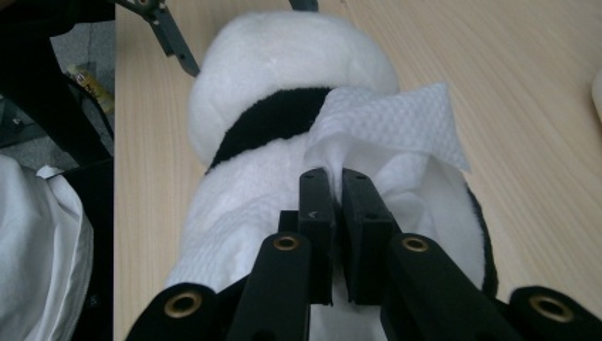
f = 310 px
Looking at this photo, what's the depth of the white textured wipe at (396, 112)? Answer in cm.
13 cm

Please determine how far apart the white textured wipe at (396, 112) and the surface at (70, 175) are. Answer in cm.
43 cm

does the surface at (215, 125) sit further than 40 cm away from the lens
no

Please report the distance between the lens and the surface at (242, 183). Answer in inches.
5 in

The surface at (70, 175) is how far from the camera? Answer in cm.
40 cm

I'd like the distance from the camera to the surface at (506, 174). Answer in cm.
24 cm

